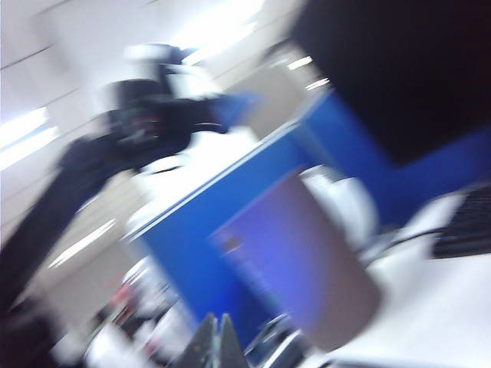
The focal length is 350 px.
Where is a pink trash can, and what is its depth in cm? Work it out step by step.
Pixel: (299, 261)
Edges: (251, 202), (356, 335)
Size in pixels = √((356 − 251)² + (335 − 202)²) = 169 px
True size ≈ 25.1 cm
Depth = focal length × true size ÷ size in pixels = 350 × 25.1 ÷ 169 = 52.0 cm
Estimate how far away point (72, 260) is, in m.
4.612
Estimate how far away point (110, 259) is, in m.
4.705
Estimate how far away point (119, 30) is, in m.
2.160
